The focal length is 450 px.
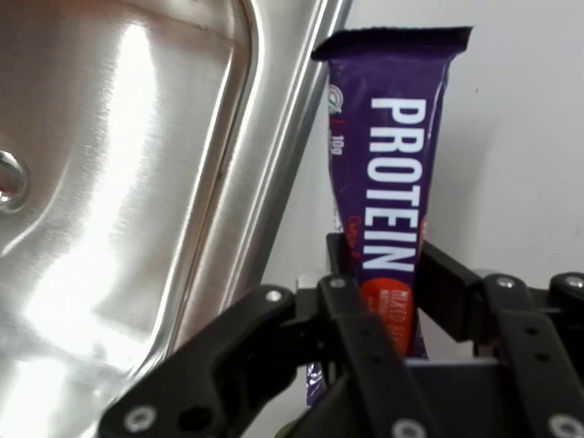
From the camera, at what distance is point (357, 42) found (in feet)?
0.411

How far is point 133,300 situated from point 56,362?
8.4cm

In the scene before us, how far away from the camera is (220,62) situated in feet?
1.012

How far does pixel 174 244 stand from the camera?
0.341m

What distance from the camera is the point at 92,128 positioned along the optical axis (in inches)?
13.12

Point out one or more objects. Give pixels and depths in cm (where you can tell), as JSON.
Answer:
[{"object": "purple-blue protein bar", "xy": [390, 157], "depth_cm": 13.1}, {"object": "steel sink", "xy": [263, 157]}]

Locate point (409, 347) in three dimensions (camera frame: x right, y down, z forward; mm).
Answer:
(39, 43, 148)

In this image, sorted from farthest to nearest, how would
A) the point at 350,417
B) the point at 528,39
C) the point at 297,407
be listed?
the point at 297,407 → the point at 528,39 → the point at 350,417

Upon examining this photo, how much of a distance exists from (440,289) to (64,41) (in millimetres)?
317

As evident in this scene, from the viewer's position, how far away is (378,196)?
136 mm

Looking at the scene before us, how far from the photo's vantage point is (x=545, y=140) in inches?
9.59

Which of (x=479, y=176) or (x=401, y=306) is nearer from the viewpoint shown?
(x=401, y=306)

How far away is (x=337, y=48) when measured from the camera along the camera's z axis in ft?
0.416

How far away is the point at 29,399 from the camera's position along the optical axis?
0.358 m

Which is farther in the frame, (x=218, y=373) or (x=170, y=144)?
(x=170, y=144)

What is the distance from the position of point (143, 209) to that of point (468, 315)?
0.924 feet

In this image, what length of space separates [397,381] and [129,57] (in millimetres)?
308

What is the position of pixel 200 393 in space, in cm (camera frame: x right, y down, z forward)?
(-1.8, 3.4, 8.8)
